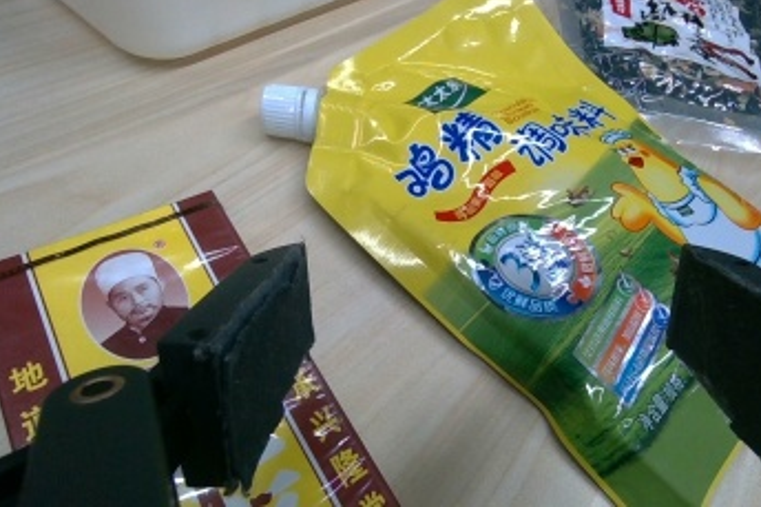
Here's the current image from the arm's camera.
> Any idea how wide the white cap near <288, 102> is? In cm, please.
Measured across, the white cap near <288, 102> comes to 2.0cm.
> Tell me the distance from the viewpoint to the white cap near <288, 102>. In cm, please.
The white cap near <288, 102> appears at a camera distance of 17.8cm.
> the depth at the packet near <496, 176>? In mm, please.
The distance between the lens and the packet near <496, 176> is 176mm.
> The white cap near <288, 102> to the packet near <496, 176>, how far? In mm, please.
Taking depth into account, the white cap near <288, 102> and the packet near <496, 176> are 82mm apart.
